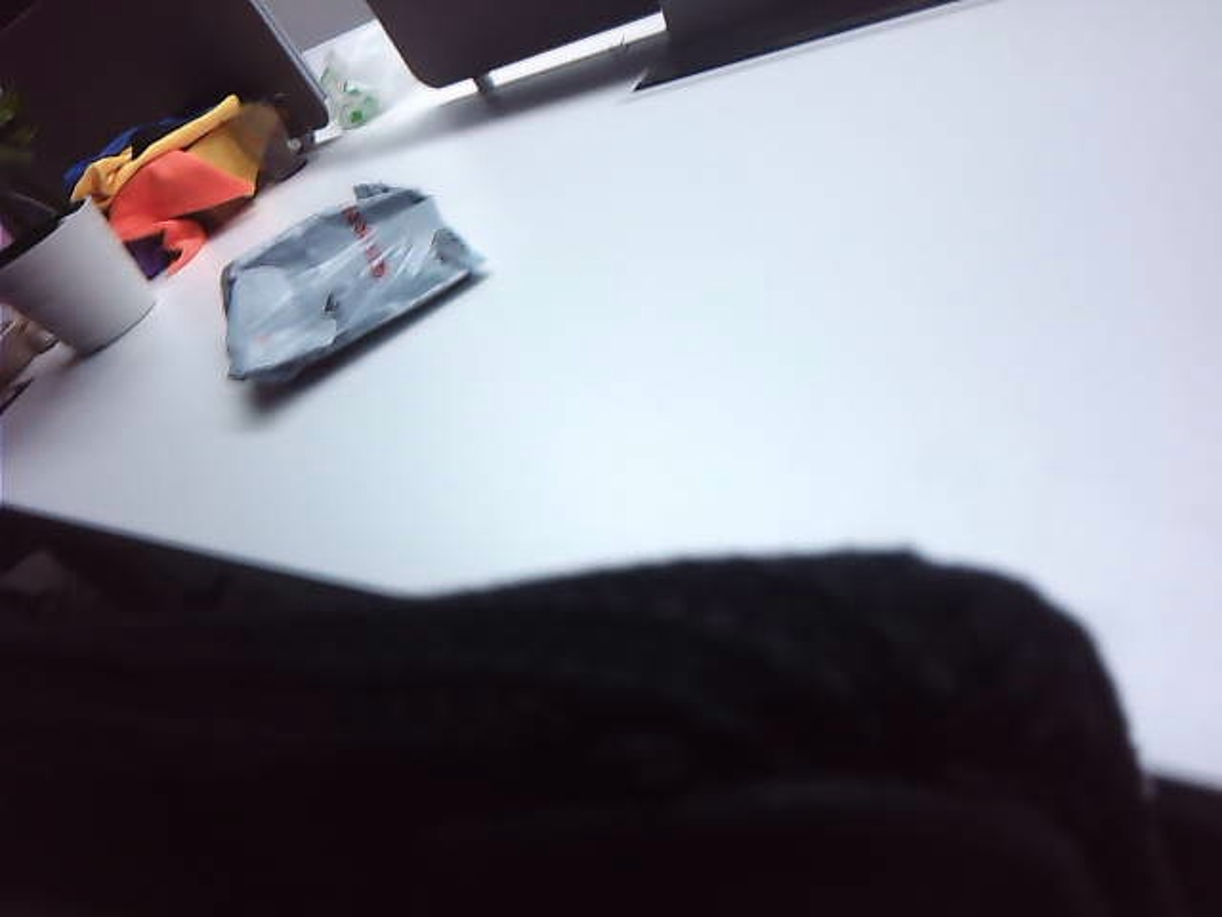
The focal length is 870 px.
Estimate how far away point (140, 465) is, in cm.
75.1
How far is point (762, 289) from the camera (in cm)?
50.7
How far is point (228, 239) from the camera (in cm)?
122.6
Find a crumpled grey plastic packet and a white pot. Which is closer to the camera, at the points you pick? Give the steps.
Crumpled grey plastic packet: at (346, 277), depth ≈ 75.9 cm
White pot: at (77, 277), depth ≈ 108.1 cm
Depths: 75.9 < 108.1
Answer: crumpled grey plastic packet
